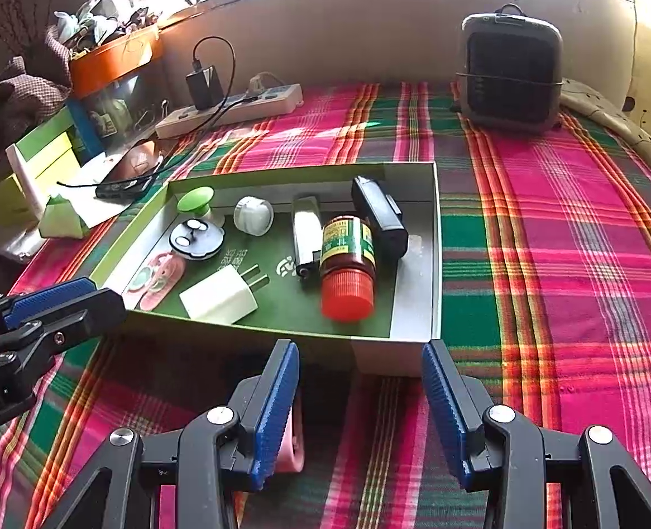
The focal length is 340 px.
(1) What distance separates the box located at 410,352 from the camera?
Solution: 0.144 meters.
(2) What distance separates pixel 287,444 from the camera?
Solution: 0.129 meters.
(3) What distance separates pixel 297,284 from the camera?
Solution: 0.220 meters.
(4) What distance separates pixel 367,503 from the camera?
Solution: 0.123 meters.
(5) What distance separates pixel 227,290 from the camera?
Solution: 0.198 meters.
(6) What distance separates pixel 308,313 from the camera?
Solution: 0.203 meters.
